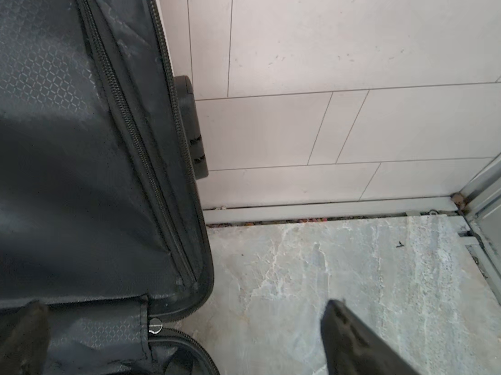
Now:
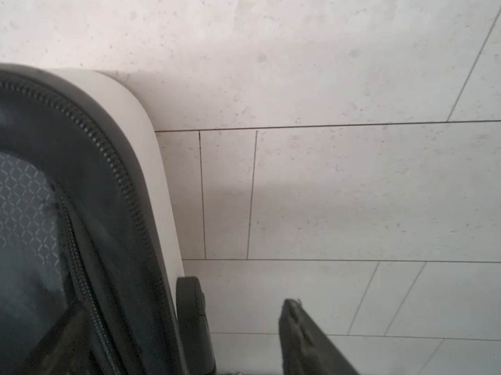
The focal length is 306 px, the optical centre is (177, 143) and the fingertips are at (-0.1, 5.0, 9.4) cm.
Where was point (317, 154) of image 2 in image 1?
out of view
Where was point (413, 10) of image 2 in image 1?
out of view
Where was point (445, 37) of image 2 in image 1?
out of view
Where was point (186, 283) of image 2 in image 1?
[179, 81]
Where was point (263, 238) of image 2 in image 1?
[240, 75]
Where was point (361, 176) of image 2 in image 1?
[318, 7]
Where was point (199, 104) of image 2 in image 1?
out of view
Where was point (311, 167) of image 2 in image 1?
out of view
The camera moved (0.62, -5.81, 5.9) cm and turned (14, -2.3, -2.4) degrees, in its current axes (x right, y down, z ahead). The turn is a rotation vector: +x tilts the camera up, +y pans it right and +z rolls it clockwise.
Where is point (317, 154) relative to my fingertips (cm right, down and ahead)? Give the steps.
Match in image 1: out of view, so can't triangulate
Depth by eye ≈ 20.2 cm
Right of the camera = (x − centre x) × depth / focal length = (317 − 177) × 20.2 / 306 = 9.2 cm
Down from the camera = (y − centre y) × depth / focal length = (154 − 143) × 20.2 / 306 = 0.7 cm
Offset = (right, down, depth) − fingertips = (9.2, 0.7, 20.2) − (-0.1, 5.0, 9.4) = (9.3, -4.3, 10.8) cm
Between the fingers? no
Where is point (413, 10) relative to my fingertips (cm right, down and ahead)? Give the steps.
Match in image 1: out of view, so can't triangulate
Depth by eye ≈ 15.0 cm
Right of the camera ≈ 11.6 cm
Down from the camera ≈ -6.1 cm
Offset = (right, down, depth) − fingertips = (11.6, -6.1, 15.0) − (-0.1, 5.0, 9.4) = (11.7, -11.1, 5.6) cm
Between the fingers? no
